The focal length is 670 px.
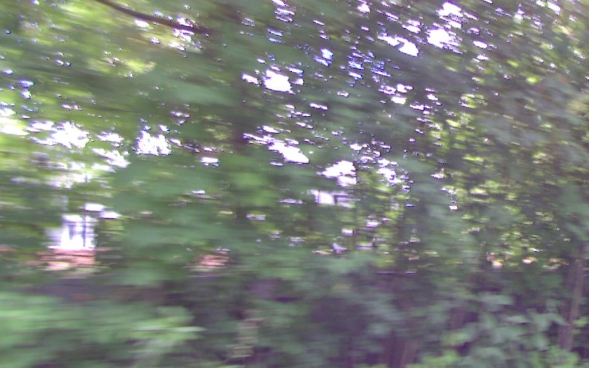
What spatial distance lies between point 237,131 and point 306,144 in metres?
1.10

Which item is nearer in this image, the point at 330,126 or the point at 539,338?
the point at 330,126

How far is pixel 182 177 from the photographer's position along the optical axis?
2.86m

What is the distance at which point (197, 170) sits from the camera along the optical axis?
3024 mm

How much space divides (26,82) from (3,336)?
0.98 metres

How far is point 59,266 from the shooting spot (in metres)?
3.11

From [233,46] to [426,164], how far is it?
1.25 meters

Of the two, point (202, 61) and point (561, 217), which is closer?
point (202, 61)

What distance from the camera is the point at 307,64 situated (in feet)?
10.0

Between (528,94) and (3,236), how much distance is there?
2.60 meters

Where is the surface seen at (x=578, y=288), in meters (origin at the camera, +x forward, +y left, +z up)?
(5.14, -2.32, -0.81)

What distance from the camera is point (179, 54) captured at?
2.82 metres

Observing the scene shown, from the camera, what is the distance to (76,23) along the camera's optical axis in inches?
124

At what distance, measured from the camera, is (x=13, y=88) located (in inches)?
106

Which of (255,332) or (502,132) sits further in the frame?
(255,332)

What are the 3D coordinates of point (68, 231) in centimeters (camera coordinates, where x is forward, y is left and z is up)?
(320, 98, -21)

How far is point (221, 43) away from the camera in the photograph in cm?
293

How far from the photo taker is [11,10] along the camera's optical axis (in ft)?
9.65

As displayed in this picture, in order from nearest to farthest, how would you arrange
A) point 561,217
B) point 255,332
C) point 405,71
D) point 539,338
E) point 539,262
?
point 405,71
point 561,217
point 255,332
point 539,338
point 539,262

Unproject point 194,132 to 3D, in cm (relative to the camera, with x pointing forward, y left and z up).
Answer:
(292, 40, 20)

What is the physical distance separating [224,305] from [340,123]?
1111 mm

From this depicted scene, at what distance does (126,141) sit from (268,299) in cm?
99

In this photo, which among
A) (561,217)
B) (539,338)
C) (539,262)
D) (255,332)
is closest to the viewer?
(561,217)
